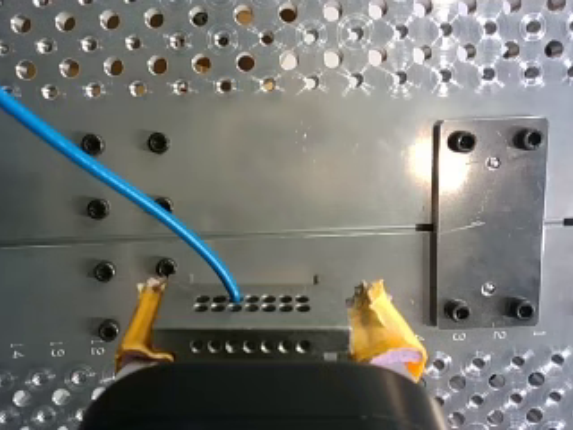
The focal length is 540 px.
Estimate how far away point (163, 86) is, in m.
0.25
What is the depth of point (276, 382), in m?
0.08
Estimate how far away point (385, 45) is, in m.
0.24
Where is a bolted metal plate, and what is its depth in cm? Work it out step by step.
Pixel: (489, 192)
Endpoints: (490, 119), (490, 326)
Apparent size = 326 - 119 = 207 px
Physical size ≈ 9.9 cm
Depth = focal length × physical size / apparent size = 540 × 9.9 / 207 = 25.8 cm
